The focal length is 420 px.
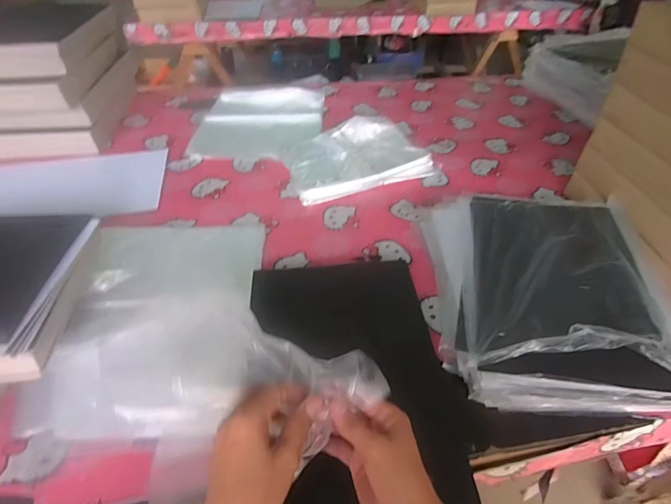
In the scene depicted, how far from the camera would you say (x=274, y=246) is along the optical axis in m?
0.779

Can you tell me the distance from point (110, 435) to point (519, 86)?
1467mm

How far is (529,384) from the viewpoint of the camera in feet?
1.678

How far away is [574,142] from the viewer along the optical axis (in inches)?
42.30

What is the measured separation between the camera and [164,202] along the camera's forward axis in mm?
905

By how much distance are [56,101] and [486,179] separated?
1.003m

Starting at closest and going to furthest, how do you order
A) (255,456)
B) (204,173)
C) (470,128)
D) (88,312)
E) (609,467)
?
(255,456) < (88,312) < (204,173) < (470,128) < (609,467)

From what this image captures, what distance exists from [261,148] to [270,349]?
695mm

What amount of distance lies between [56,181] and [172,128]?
32.4 cm

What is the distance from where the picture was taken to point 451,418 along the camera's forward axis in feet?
1.726

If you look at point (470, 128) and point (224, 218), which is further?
point (470, 128)

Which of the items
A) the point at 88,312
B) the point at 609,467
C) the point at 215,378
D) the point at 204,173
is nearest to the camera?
the point at 215,378

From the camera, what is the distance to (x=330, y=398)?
0.390 metres

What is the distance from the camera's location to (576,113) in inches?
45.46

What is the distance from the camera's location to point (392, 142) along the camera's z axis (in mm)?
1039

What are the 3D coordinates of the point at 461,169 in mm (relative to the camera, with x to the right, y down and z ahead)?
(304, -199, 982)

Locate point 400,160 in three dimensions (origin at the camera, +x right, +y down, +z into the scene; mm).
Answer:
(156, -218, 981)

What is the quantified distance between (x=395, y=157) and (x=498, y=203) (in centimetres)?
29.0

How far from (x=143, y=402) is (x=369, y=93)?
3.785 feet

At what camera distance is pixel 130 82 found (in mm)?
1320

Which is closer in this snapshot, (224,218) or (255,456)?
(255,456)

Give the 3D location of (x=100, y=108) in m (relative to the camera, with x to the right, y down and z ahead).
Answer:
(-0.610, -0.375, 1.130)

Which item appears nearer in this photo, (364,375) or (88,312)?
(364,375)
